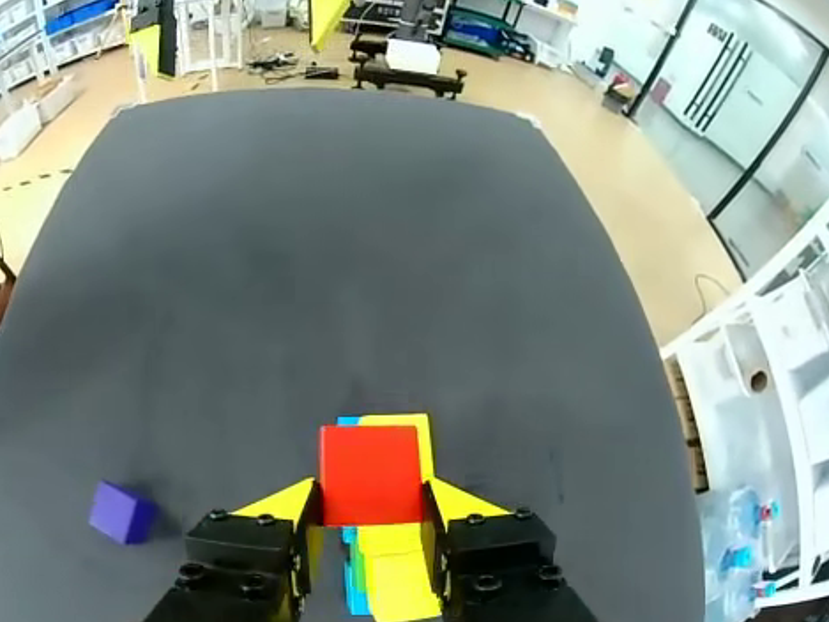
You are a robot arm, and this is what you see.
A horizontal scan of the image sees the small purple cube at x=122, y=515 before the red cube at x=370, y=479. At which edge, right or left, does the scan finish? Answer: Right.
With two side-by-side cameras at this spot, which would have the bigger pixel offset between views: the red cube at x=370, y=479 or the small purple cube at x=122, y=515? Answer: The red cube.
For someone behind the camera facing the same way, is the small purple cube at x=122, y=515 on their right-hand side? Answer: No.
